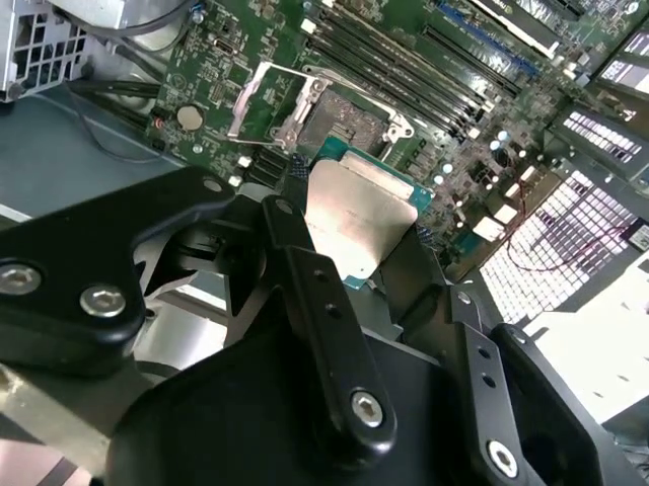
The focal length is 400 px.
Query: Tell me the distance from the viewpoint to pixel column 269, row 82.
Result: The camera is 313 mm from pixel column 269, row 82.
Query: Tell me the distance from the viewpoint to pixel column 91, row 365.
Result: The camera is 60 mm from pixel column 91, row 365.
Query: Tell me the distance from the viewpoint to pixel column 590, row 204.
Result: The camera is 277 mm from pixel column 590, row 204.
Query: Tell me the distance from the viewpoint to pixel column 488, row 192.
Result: The camera is 355 mm from pixel column 488, row 192.
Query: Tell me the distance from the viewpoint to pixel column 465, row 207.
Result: The camera is 366 mm from pixel column 465, row 207.
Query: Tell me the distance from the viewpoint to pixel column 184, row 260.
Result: The camera is 100 mm from pixel column 184, row 260.
